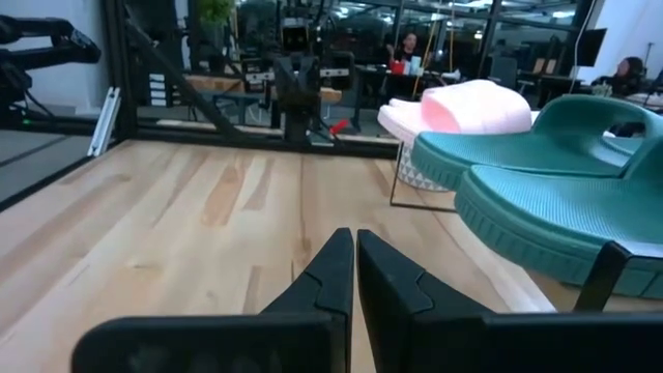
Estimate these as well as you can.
Operator: From this vantage point, how far off is pixel (627, 194), in millimetres?
Robot: About 199 mm.
Operator: How far away from the viewer does pixel (154, 111) sit, in millimetres?
Robot: About 771 mm.
Operator: Which is closer: pixel (322, 229), pixel (632, 277)?
Robot: Pixel (632, 277).
Operator: Identify whichever of pixel (577, 112) and pixel (642, 46) lies farther from the camera.
Robot: Pixel (642, 46).
Operator: What's the depth of pixel (542, 113) in this frame, in millimetres?
Robot: About 304 mm.
Operator: Tell me how far it is between pixel (632, 277) and pixel (642, 46). (Unit: millimetres)
Robot: About 4873 mm.
